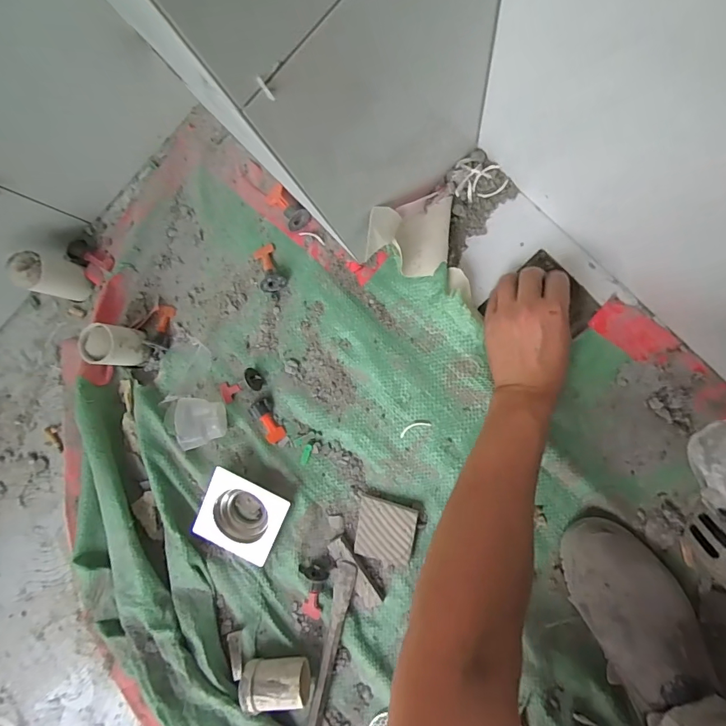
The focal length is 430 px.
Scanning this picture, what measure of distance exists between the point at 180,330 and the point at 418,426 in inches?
13.38

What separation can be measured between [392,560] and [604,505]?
24.9 cm

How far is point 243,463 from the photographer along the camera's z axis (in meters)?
0.56

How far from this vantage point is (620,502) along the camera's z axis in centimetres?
47.9

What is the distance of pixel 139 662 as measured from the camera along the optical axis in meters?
0.55

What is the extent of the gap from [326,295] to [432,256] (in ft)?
0.46

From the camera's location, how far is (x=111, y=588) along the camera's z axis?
561mm

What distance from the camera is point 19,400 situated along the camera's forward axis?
649mm

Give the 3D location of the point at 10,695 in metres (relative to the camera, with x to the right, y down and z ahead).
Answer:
(-0.520, 0.490, 0.638)

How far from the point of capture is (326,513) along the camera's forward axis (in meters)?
0.54

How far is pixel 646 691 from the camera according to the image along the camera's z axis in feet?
1.34

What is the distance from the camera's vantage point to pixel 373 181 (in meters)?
0.53

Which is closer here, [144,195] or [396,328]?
[396,328]

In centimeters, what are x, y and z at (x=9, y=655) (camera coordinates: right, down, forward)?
(-51.6, 42.7, 63.2)

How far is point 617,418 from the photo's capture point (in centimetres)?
48.5

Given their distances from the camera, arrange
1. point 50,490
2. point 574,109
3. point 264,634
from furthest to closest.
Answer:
1. point 50,490
2. point 264,634
3. point 574,109

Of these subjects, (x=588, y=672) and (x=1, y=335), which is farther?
(x=1, y=335)

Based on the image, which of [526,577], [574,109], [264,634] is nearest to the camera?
[526,577]

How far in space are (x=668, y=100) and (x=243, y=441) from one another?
607mm

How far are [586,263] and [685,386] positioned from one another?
17.1 cm

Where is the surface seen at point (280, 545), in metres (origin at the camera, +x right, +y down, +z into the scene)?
(-0.103, 0.230, 0.545)

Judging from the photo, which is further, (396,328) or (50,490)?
(50,490)

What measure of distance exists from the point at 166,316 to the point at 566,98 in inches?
21.63
